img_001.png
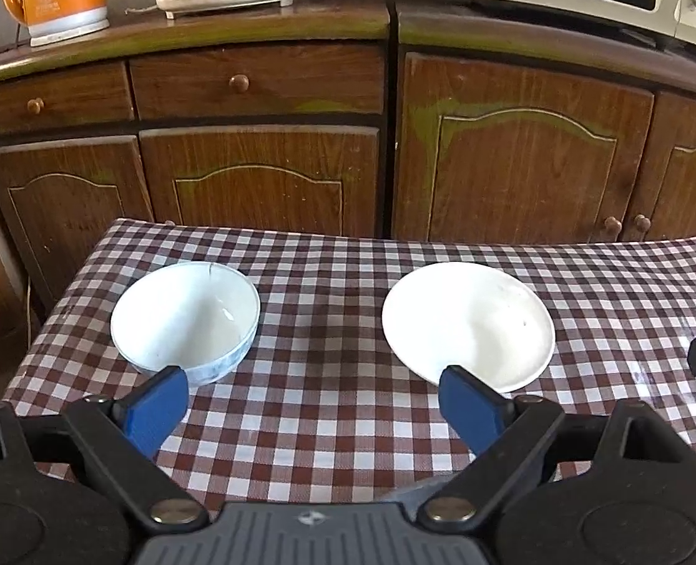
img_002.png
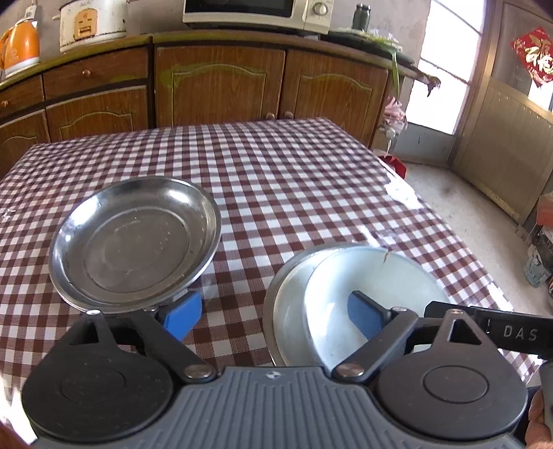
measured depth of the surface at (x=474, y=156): 65 inches
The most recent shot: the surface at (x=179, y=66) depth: 22 inches
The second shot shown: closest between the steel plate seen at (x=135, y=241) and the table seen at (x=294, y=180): The steel plate
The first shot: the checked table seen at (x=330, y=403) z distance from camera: 15 inches
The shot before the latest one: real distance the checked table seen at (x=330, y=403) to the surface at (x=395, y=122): 17 inches
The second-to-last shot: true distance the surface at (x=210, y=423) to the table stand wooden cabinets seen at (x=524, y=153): 21 inches
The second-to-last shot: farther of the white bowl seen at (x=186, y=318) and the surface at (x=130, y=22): The surface at (x=130, y=22)
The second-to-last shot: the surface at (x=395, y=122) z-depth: 25 inches
